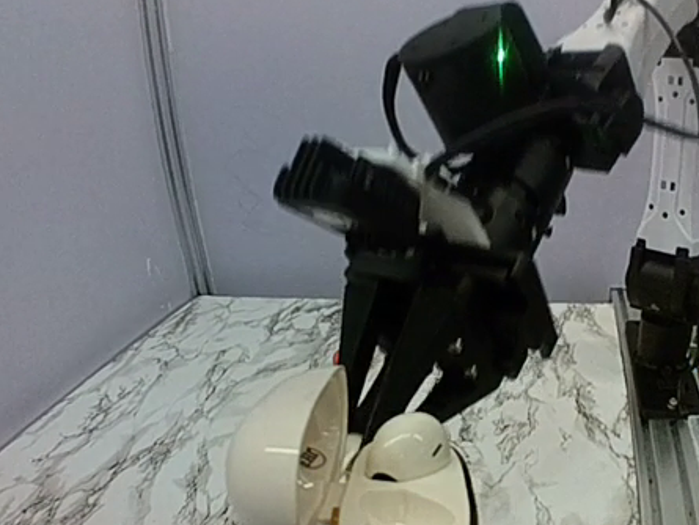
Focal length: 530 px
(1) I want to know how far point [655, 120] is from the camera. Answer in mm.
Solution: 413
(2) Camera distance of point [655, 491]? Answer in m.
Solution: 0.363
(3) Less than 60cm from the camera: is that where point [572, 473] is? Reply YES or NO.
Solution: YES
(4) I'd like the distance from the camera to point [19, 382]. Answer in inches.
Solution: 24.5
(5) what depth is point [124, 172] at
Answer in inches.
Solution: 32.5
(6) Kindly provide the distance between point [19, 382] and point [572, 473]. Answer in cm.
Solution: 68.3
